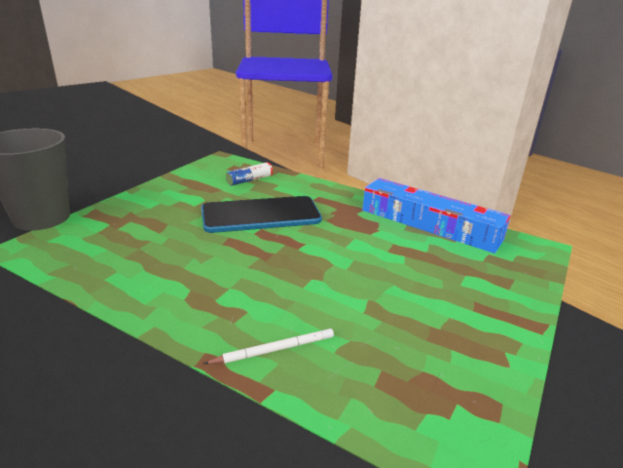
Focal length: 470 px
> Between the box located at (x=437, y=214) and the cup located at (x=34, y=177), what's the distance in cm? Answer in JSON.
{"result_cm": 46.9}
> Camera distance of the phone located at (x=259, y=214) in cm? Answer in JSON.
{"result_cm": 60.6}
> what is the distance from camera to the battery located at (x=248, y=174) minus the distance to the cup located at (x=34, y=177)
Give it in cm. Answer in JSON.
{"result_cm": 17.1}
> Give me the depth of the box located at (x=437, y=214). Give it in cm. Answer in JSON.
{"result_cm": 58.2}
> What distance is there between the battery located at (x=248, y=174) and the phone located at (x=259, y=214) in cm? Answer in JSON.
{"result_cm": 11.5}
> Q: distance between pixel (x=248, y=181) and pixel (x=68, y=444) in cm? Answer in JSON.
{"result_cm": 45.4}
